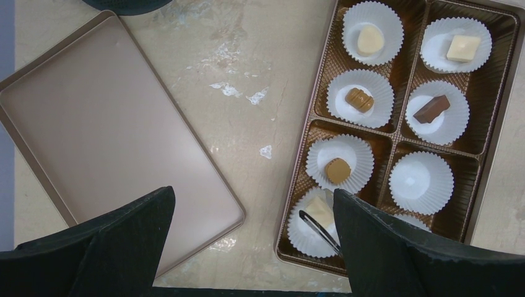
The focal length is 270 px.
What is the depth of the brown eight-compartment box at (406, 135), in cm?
28.6
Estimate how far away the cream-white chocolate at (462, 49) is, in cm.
30.1
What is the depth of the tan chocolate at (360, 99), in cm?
32.0
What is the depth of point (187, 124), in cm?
33.8
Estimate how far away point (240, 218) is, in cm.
34.3
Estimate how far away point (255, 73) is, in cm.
34.2
